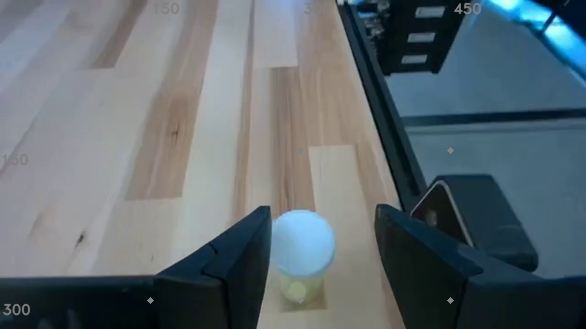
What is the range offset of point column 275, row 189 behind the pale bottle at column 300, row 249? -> It's 9.1 centimeters deeper.
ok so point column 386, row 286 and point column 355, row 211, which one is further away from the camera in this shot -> Point column 355, row 211 is more distant.
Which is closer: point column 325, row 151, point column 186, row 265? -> Point column 186, row 265 is closest.
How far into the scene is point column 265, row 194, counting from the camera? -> 19.8 centimeters from the camera.
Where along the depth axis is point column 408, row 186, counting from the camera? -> Depth: 19.7 centimeters.
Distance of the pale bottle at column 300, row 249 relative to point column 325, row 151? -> Somewhere around 11.9 centimeters.
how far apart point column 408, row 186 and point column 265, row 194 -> It's about 9.5 centimeters.
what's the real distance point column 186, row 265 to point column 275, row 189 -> I get 13.7 centimeters.
